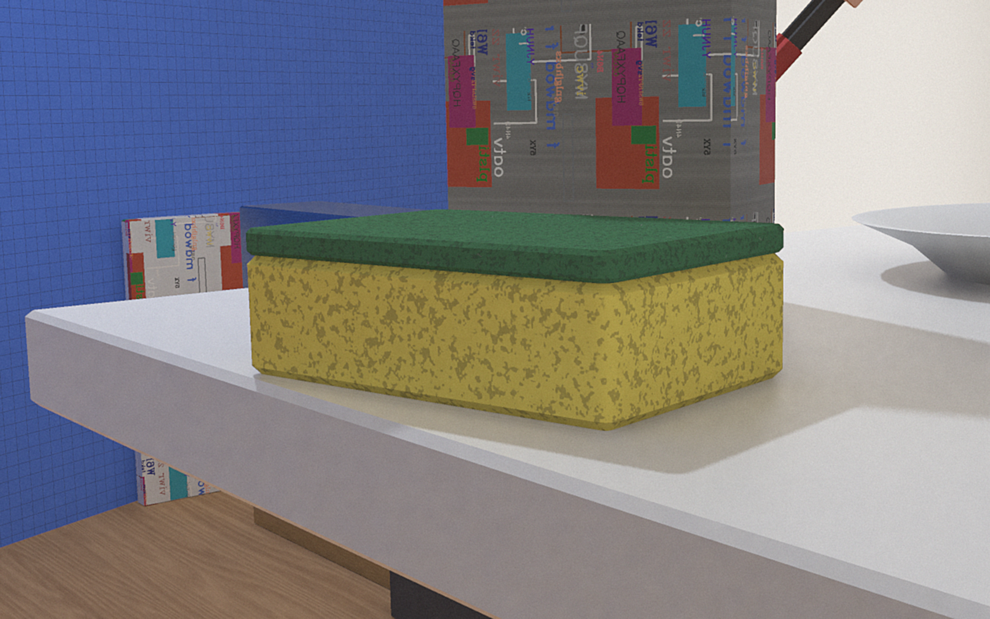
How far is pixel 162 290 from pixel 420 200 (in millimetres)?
1300

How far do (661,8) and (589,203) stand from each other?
0.058m

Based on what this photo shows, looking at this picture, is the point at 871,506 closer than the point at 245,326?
Yes

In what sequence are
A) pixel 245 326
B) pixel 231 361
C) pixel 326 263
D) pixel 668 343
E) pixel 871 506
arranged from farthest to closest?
pixel 245 326, pixel 231 361, pixel 326 263, pixel 668 343, pixel 871 506

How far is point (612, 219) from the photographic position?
0.308 m

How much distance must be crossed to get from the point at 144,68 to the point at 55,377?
3.192 metres

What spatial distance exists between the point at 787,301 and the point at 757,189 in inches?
1.45

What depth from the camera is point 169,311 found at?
1.351 ft

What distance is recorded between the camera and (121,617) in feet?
8.817

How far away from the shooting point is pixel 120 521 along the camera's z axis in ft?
10.933

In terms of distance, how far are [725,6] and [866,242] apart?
23.3cm

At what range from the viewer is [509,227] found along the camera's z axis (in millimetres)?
292

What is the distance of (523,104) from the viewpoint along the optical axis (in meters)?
0.400

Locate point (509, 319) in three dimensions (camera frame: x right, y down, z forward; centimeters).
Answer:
(0.3, 0.2, 25.7)

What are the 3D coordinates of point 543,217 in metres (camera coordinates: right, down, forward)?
(0.011, -0.021, 0.317)

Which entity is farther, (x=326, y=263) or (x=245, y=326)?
(x=245, y=326)

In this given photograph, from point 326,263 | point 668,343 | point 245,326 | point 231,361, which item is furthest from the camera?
point 245,326

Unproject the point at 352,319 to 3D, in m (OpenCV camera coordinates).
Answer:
(-0.030, 0.002, 0.284)

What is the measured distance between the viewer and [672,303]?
10.11 inches

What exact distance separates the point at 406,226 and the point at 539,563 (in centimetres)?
10.1

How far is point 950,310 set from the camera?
0.382 meters

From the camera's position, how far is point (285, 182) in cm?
393.7
